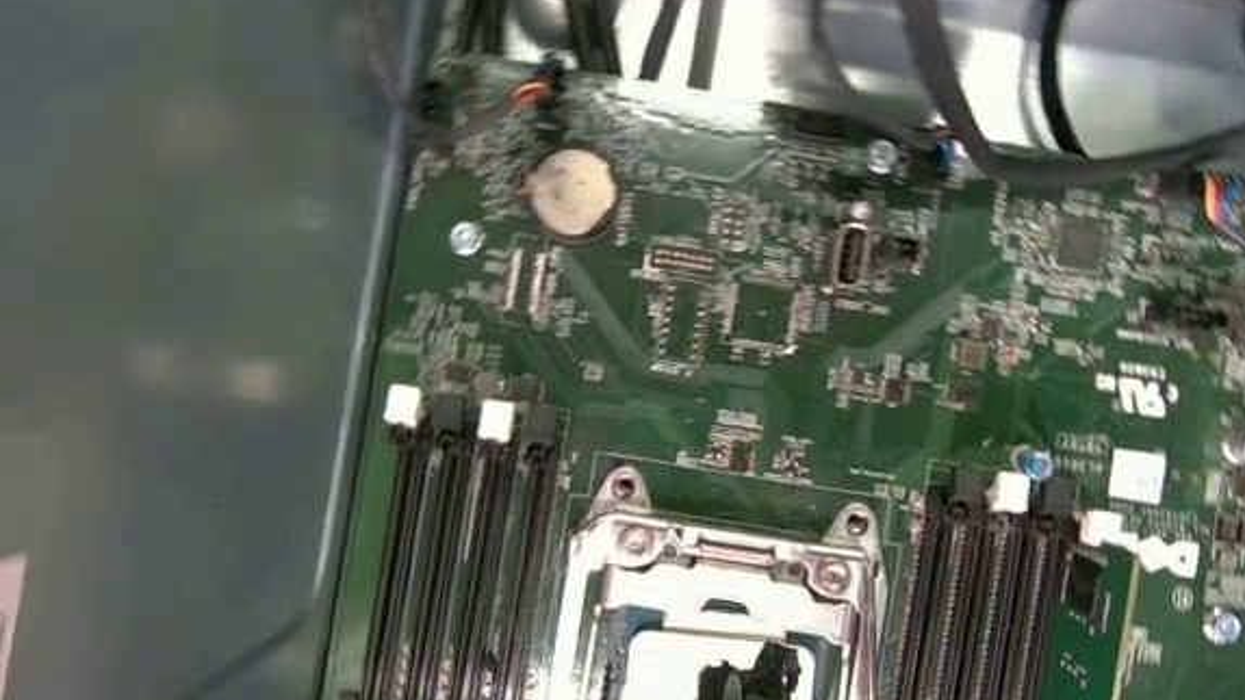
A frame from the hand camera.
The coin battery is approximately two centimetres in width.
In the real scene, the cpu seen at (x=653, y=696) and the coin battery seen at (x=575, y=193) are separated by twelve centimetres, point to point.
